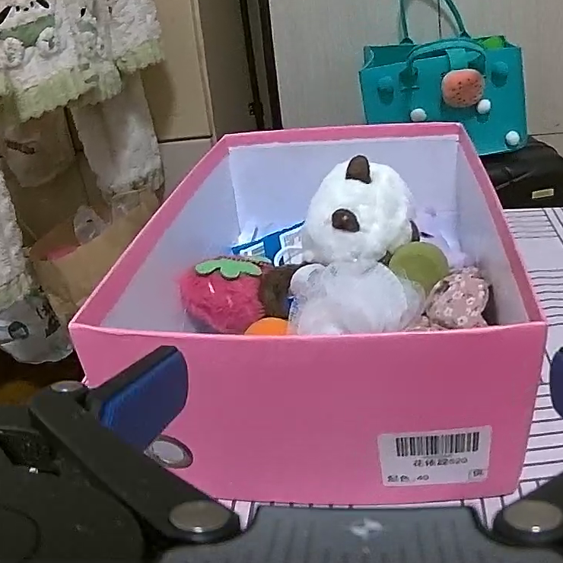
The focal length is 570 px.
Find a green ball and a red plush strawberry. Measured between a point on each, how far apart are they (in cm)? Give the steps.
Green ball: at (418, 263), depth ≈ 36.7 cm
Red plush strawberry: at (224, 294), depth ≈ 35.9 cm
Gap in the image plane ≈ 12.7 cm
Depth gap = 36.7 - 35.9 = 0.8 cm
Total distance = sqrt(gap in the image plane^2 + depth gap^2) = sqrt(12.7^2 + 0.8^2) = 12.7 cm
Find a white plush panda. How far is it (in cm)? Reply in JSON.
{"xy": [357, 236], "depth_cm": 36.6}
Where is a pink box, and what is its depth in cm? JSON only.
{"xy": [307, 397], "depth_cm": 22.5}
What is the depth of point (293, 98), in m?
1.164
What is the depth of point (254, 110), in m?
1.435
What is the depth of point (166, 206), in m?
0.345
